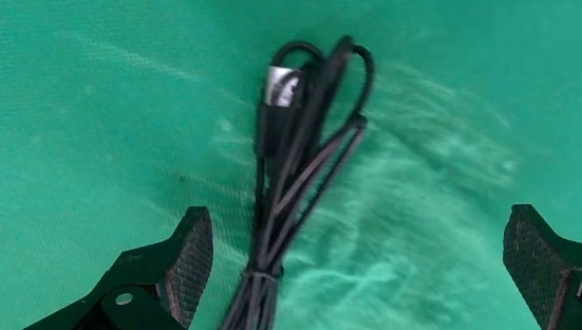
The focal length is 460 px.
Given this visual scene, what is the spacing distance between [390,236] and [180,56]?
0.109 m

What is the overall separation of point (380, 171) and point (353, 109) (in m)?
0.028

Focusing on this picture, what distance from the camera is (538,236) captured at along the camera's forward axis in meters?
0.120

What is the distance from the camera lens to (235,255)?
0.187 metres

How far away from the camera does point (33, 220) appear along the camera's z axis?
0.175 meters

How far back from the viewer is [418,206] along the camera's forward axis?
0.628 ft

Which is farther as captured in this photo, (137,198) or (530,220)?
(137,198)

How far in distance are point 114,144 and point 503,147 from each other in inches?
6.09

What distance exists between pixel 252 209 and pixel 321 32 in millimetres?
72

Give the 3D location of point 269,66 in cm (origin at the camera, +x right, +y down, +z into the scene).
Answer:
(-0.7, -3.5, 16.9)

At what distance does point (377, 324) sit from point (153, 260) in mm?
122

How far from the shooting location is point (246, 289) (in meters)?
0.182

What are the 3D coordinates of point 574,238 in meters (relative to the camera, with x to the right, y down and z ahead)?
(0.133, 0.034, 0.203)

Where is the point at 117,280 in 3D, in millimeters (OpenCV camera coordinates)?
(-40, 27, 108)

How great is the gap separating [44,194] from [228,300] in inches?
3.13

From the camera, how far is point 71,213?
17.6 cm

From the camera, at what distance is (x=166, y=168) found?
0.177m

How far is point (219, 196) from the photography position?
181 mm

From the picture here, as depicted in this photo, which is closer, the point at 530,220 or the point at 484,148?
the point at 530,220

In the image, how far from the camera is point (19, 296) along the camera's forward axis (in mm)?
180
